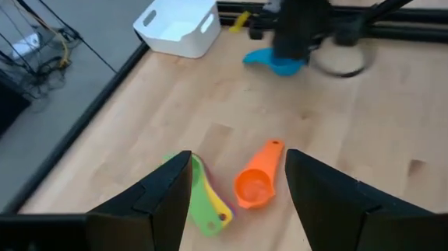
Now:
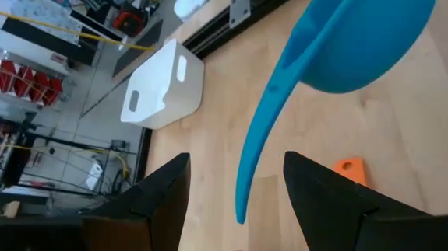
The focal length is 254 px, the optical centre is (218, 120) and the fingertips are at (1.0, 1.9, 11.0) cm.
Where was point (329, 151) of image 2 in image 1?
[270, 131]
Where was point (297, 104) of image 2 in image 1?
[268, 95]
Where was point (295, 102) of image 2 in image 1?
[268, 94]
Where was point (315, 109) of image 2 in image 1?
[277, 105]
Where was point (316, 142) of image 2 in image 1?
[267, 123]
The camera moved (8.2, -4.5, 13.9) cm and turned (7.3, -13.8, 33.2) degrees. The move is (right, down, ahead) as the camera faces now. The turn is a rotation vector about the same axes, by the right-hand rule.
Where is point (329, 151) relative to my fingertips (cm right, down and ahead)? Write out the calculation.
Same point in image 1: (270, 131)
Lens distortion: small
With the camera's turn undone = (270, 131) rotated by (-7.3, 13.8, -33.2) degrees = (342, 113)
Shift in y = 113 - 151 = -38 px
Pixels from centre = 113 - 120 = -7 px
Depth = (focal length × move down - pixels from centre × move ahead) / shift = (254 × (-4.5) - (-7) × 13.9) / (-38) = (-1143 - (-97.3)) / (-38) = -1045.7 / (-38) = 27.5 cm
Right of the camera = (x - centre x) × depth / focal length = (329 - 218) × 27.5 / 254 = 12.0 cm
Down from the camera = (y - centre y) × depth / focal length = (151 - 120) × 27.5 / 254 = 3.4 cm
From the fingertips = (right, down, depth) - fingertips = (12.0, 3.4, 27.5) - (1.0, 1.9, 11.0) = (11.0, 1.5, 16.5) cm
Between the fingers? no
